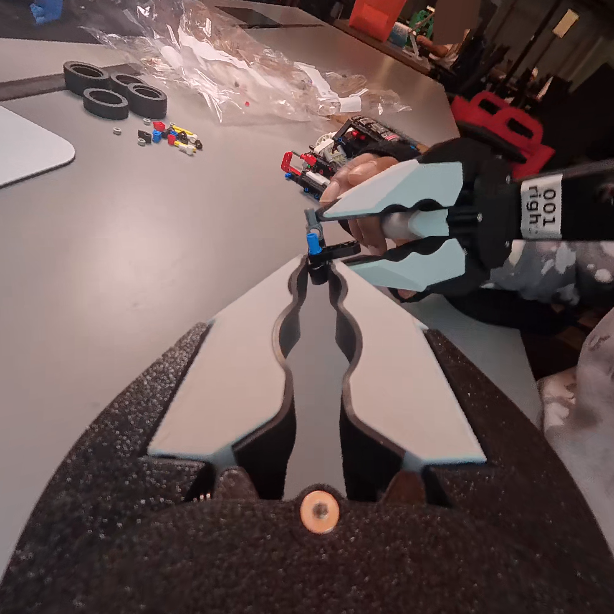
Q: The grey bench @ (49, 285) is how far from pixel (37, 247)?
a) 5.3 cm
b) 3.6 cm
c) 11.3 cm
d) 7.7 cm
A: b
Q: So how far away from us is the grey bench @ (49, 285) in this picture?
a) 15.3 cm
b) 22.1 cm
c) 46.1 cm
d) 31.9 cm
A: b
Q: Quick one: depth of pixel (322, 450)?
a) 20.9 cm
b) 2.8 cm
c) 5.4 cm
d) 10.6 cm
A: a
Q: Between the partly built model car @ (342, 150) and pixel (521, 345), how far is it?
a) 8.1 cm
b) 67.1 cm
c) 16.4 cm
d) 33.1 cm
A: d
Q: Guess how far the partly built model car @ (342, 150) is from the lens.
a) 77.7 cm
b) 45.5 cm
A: b
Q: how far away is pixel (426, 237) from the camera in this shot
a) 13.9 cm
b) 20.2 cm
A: b
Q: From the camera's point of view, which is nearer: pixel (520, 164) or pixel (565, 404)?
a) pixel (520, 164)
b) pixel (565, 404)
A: b
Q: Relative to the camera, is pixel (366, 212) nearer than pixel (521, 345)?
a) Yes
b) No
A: a
